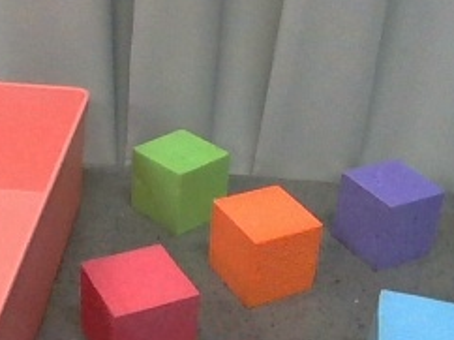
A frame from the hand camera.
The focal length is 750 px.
width across the purple cube at [389, 207] (m) = 0.082
